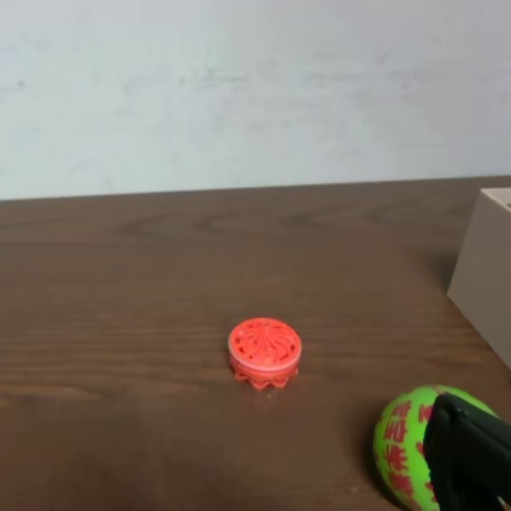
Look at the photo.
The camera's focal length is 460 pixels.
Q1. Would a gripper entering from the left border of the photo reach the green ball sooner than one entering from the right border?
A1. no

Q2. If the camera image were flipped horizontally, on which side of the green ball would the orange disc appear, left or right?
A2. right

Q3. If the camera image were accidentally flipped horizontally twice, which side of the gripper would the orange disc be on, left or right?
A3. right

Q4. First claim: the green ball is not nearer the camera than the orange disc. Second claim: the orange disc is not nearer the camera than the green ball. Which is mistaken, the first claim or the second claim?
A4. the first claim

Q5. Flicking between left and right images of a stereo camera here, which would appear to jump more: the orange disc or the green ball?
A5. the green ball

